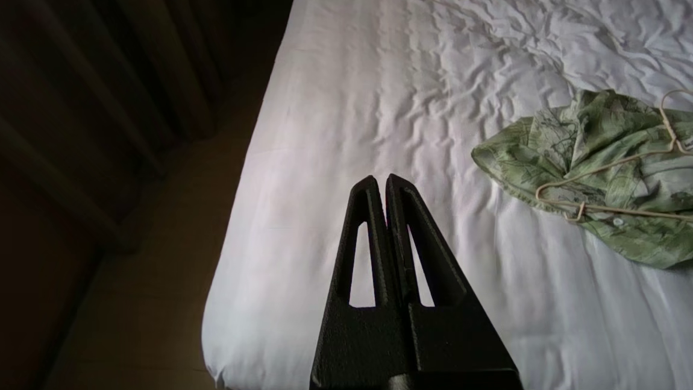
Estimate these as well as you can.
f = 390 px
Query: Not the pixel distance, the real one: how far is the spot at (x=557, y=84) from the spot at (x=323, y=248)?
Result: 56.2 centimetres
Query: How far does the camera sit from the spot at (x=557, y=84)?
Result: 74.9 centimetres
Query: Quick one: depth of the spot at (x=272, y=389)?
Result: 50.2 centimetres
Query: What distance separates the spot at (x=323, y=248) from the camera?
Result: 56.8 centimetres
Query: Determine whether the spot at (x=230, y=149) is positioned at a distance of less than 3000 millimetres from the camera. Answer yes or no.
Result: Yes
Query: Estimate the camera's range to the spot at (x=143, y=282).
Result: 130.5 centimetres
